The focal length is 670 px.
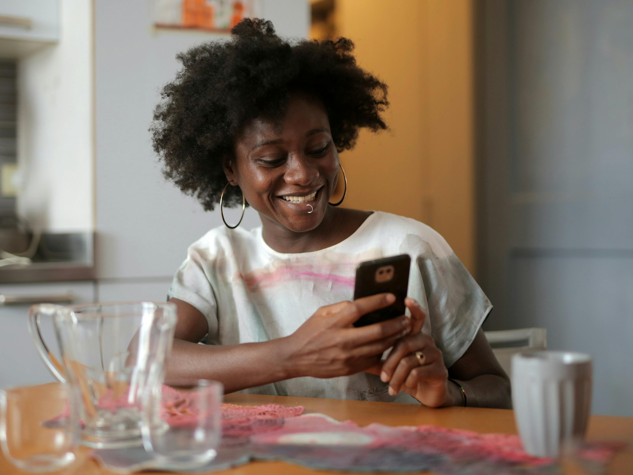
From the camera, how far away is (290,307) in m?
1.36

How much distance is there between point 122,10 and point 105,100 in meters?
0.30

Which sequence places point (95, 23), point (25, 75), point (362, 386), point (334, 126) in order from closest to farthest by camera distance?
1. point (362, 386)
2. point (334, 126)
3. point (95, 23)
4. point (25, 75)

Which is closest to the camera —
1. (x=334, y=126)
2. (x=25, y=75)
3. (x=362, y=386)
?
(x=362, y=386)

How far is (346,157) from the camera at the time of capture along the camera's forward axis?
2.84 metres

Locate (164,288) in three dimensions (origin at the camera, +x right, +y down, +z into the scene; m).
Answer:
(-0.51, 0.17, 2.28)

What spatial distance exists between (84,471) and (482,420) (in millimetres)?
500

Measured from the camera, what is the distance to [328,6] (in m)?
2.96

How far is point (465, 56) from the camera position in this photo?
9.69 ft

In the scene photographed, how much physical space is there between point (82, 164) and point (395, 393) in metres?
1.59

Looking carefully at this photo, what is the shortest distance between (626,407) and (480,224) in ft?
3.06

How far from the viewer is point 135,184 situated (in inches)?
87.9

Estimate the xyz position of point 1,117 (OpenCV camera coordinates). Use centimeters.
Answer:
(-123, -47, 262)

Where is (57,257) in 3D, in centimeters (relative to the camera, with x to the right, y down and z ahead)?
(-93, 7, 240)

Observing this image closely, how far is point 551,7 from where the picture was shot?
2723mm

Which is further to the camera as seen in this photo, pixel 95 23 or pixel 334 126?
pixel 95 23

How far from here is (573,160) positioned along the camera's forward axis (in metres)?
2.66

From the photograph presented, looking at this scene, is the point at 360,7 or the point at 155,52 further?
the point at 360,7

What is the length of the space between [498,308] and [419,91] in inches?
40.0

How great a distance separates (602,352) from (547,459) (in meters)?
2.06

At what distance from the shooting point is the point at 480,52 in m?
2.97

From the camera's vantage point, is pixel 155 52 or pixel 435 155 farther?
pixel 435 155

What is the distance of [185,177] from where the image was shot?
152 cm
